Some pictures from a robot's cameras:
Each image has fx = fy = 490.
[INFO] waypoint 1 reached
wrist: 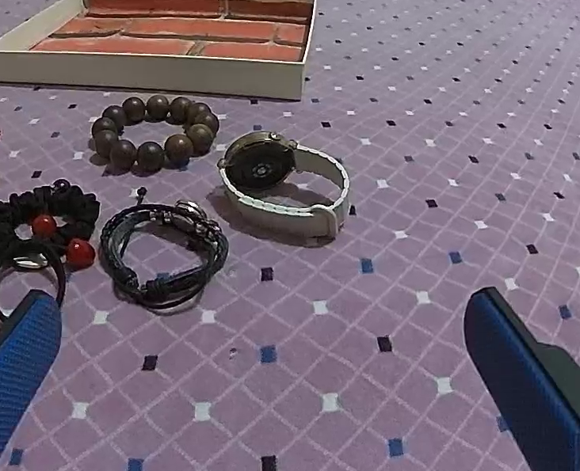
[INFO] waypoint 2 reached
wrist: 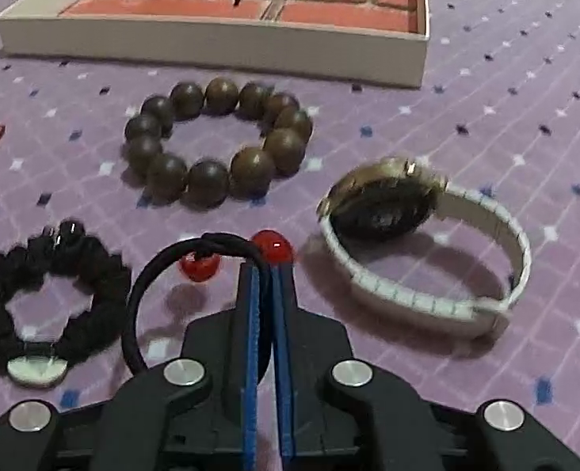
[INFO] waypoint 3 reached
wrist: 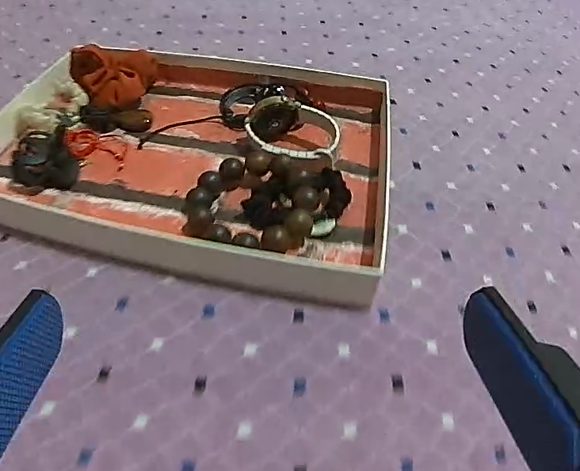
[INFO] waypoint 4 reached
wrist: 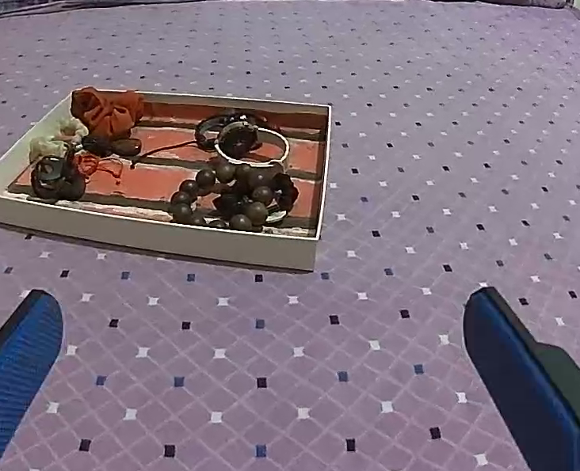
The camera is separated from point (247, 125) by 50 centimetres.
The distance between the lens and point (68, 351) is 32 centimetres.
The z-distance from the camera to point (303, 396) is 30 centimetres.
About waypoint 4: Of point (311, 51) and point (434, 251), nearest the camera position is point (434, 251).
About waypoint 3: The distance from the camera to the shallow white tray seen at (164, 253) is 30 centimetres.
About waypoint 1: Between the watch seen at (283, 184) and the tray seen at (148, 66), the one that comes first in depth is the watch.
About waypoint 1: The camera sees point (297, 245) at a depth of 27 centimetres.
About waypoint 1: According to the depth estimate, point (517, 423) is 9 centimetres from the camera.
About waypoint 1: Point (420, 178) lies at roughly 33 centimetres from the camera.
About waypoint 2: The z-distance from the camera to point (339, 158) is 24 centimetres.
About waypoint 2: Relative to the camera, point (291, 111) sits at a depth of 24 centimetres.
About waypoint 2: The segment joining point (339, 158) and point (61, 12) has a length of 33 centimetres.
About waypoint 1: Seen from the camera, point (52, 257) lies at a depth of 23 centimetres.
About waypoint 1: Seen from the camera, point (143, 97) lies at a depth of 40 centimetres.
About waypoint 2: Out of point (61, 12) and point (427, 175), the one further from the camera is point (61, 12).
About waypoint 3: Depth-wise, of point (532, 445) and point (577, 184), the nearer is point (532, 445).
